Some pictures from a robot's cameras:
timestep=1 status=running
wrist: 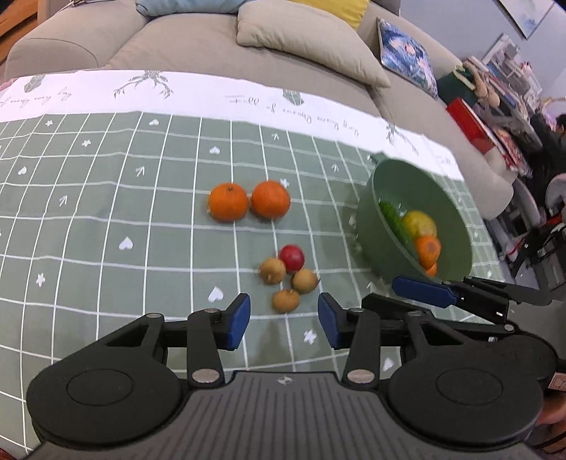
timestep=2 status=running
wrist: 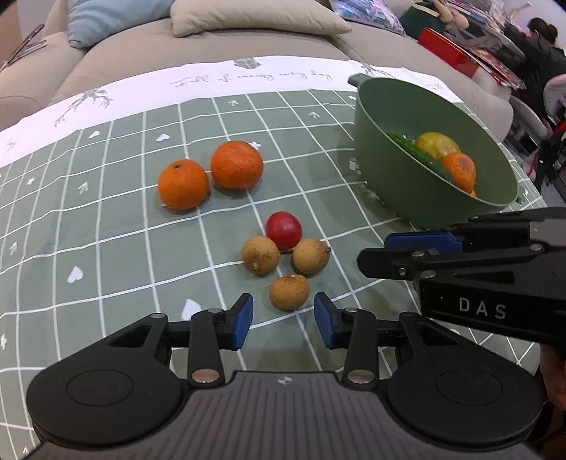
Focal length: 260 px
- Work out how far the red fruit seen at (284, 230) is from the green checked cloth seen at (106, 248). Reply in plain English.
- The distance of the red fruit seen at (284, 230) from the green checked cloth seen at (106, 248) is about 146 mm.
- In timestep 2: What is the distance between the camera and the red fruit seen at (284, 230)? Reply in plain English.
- The camera is separated from the red fruit seen at (284, 230) by 190 mm.
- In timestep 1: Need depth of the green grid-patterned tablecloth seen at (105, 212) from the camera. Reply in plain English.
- The green grid-patterned tablecloth seen at (105, 212) lies at roughly 238 mm from the camera.
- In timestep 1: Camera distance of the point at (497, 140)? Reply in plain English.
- The point at (497, 140) is at a depth of 942 mm.
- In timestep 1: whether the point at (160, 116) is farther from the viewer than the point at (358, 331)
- yes
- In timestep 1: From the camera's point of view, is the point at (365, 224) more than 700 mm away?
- no
